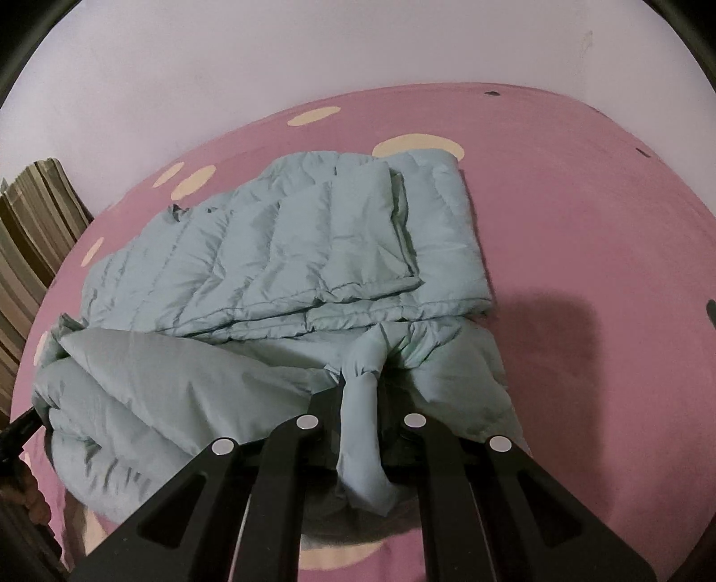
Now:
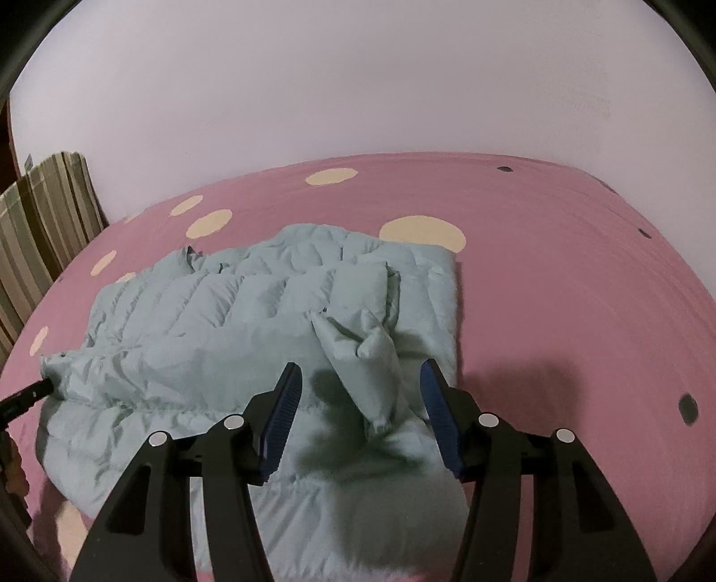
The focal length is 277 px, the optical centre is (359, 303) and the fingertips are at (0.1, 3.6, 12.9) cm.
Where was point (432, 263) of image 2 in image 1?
[434, 163]
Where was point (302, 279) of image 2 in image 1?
[297, 196]
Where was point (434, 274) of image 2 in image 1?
[439, 173]
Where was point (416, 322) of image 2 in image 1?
[428, 214]
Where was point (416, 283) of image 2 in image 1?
[421, 181]
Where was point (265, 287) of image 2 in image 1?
[258, 212]
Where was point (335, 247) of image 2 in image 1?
[328, 168]
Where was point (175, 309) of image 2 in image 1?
[163, 258]
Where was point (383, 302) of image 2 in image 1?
[389, 196]
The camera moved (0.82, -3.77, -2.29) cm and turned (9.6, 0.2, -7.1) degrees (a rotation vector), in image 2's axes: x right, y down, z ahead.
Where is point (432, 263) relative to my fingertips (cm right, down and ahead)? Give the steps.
In image 1: (434, 163)
Lens distortion: too large to triangulate
Depth ≈ 24.3 cm
Right of the camera = (x − centre x) × depth ÷ focal length = (432 − 359) × 24.3 ÷ 277 = 6.4 cm
Down from the camera = (y − centre y) × depth ÷ focal length = (263 − 303) × 24.3 ÷ 277 = -3.5 cm
From the fingertips = (right, down, depth) − fingertips = (6.4, -3.5, 24.3) − (0.1, 3.6, 12.9) = (6.3, -7.1, 11.4) cm
Between the fingers? no
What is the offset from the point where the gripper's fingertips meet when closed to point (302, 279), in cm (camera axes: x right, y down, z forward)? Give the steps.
In image 1: (297, 196)
Lens distortion: too large to triangulate
Depth ≈ 26.6 cm
Right of the camera = (x − centre x) × depth ÷ focal length = (302 − 359) × 26.6 ÷ 277 = -5.5 cm
Down from the camera = (y − centre y) × depth ÷ focal length = (279 − 303) × 26.6 ÷ 277 = -2.3 cm
From the fingertips = (right, down, depth) − fingertips = (-5.5, -2.3, 26.6) − (0.1, 3.6, 12.9) = (-5.6, -5.9, 13.7) cm
Between the fingers? no
